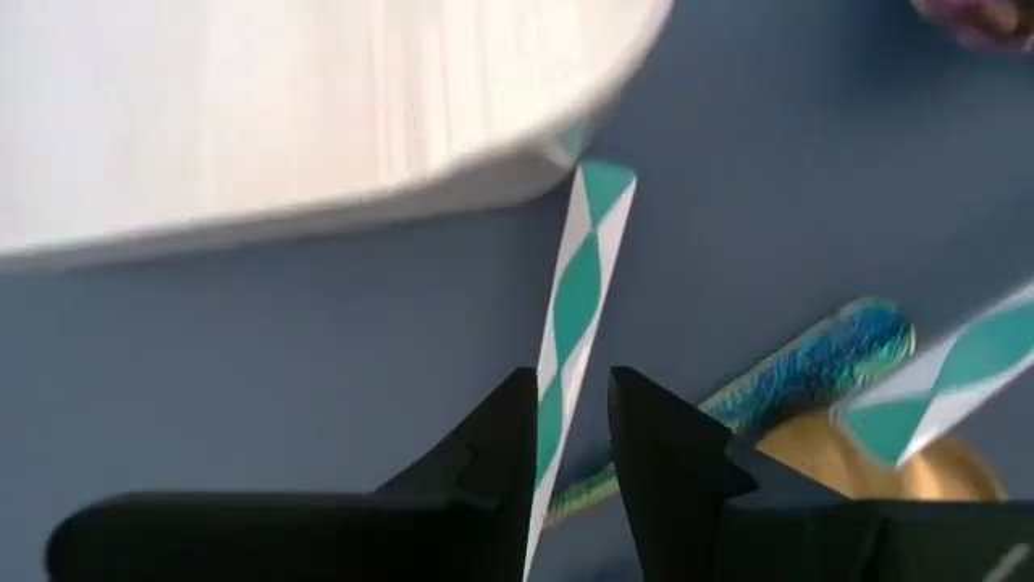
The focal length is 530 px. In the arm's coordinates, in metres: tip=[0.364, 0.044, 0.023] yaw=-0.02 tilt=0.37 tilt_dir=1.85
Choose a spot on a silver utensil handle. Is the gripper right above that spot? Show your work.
Silver utensil handle: pixel (569, 324)
Spot straight below the gripper: (572, 374)
Gap right in the image ≈ 0.000 m
Gap up in the image ≈ 0.012 m
Image right, in the arm's axes = (cos(yaw), sin(yaw)) = (cos(-0.02), sin(-0.02)) = (1.000, -0.020)
Image up, in the arm's axes = (-sin(yaw), cos(yaw)) = (0.020, 1.000)
Move = gap right · image right + gap up · image up = 0.000 · (1.000, -0.020) + 0.012 · (0.020, 1.000) = (0.000, 0.012) m
Target = tip + move = (0.364, 0.044) + (0.000, 0.012) = (0.364, 0.056) m
Distance to move = √(0.000² + 0.012²) = 0.012 m
Lined up (within 0.02 m)? 0.012 < 0.02, so yes
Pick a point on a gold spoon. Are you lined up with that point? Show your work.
Gold spoon: pixel (947, 474)
Spot straight below the gripper: (572, 374)
Gap right in the image ≈ 0.076 m
Gap up in the image ≈ -0.017 m
Image right, in the arm's axes = (cos(yaw), sin(yaw)) = (cos(-0.02), sin(-0.02)) = (1.000, -0.020)
Image up, in the arm's axes = (-sin(yaw), cos(yaw)) = (0.020, 1.000)
Move = gap right · image right + gap up · image up = 0.076 · (1.000, -0.020) + (-0.017) · (0.020, 1.000) = (0.076, -0.019) m
Target = tip + move = (0.364, 0.044) + (0.076, -0.019) = (0.440, 0.025) m
Distance to move = √(0.076² + (-0.019)²) = 0.078 m
Lined up (within 0.02 m)? 0.078 ≥ 0.02, so no
